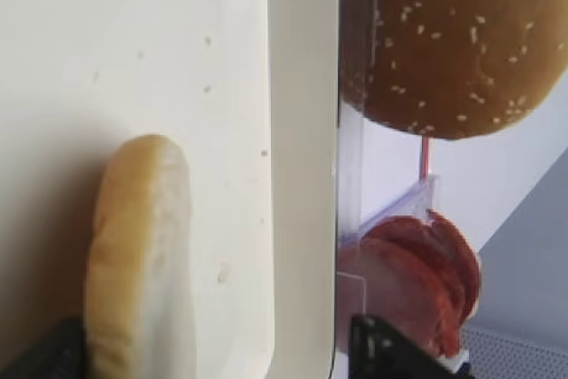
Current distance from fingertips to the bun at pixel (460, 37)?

5.9 in.

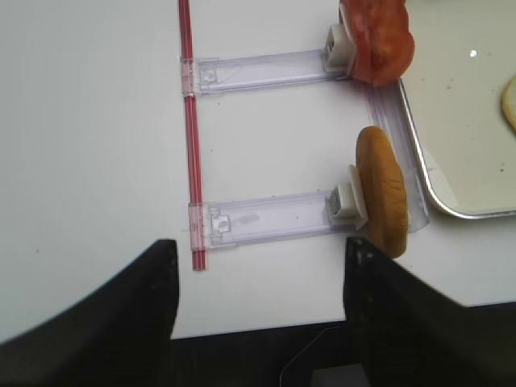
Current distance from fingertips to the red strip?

11.9 in.

